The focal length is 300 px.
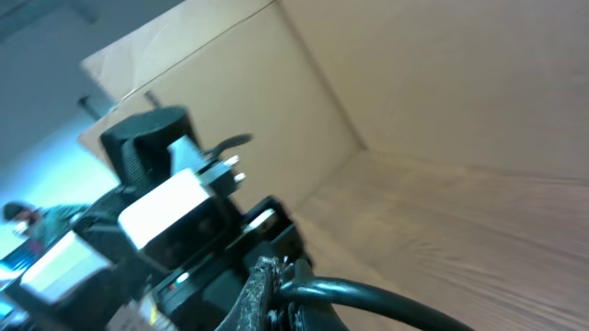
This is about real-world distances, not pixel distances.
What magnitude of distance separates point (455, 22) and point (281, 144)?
694 mm

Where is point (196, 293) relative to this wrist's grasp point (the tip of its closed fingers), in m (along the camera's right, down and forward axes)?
(-0.054, 0.039, 0.076)

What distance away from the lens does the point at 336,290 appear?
6.7cm

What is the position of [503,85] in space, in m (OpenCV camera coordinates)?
(0.403, -0.150, 0.562)

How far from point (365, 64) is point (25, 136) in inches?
148.20

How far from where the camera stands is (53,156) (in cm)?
322.3

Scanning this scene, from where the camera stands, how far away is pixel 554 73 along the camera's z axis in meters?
0.482

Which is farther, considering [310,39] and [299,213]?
[299,213]

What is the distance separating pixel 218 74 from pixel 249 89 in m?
0.118

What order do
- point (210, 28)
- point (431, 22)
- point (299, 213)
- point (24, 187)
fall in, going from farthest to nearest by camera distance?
point (24, 187)
point (299, 213)
point (210, 28)
point (431, 22)

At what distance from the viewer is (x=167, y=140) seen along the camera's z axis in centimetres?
21.0

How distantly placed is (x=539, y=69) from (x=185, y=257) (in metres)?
0.615

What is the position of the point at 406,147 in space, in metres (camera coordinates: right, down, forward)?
(0.371, -0.054, 0.967)

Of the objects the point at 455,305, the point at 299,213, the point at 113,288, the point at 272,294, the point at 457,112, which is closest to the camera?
the point at 272,294

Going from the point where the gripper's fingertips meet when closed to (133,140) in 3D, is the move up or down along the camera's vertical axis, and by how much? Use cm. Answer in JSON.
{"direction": "up", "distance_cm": 5.1}

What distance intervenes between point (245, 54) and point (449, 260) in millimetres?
878

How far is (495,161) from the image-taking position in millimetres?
698

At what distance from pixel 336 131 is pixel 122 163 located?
3.364 ft

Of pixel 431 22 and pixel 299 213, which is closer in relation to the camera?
pixel 431 22

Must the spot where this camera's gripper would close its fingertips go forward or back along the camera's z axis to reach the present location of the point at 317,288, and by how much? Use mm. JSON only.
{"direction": "back", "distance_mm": 26}

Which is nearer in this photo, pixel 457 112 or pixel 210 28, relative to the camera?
pixel 457 112

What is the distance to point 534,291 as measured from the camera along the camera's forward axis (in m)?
0.473

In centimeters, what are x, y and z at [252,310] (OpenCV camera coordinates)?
(-0.8, 3.1, 6.2)

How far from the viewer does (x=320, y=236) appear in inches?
36.82

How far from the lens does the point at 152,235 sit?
0.428ft

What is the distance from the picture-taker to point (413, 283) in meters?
0.610

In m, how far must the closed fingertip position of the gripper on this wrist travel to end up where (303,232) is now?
0.941
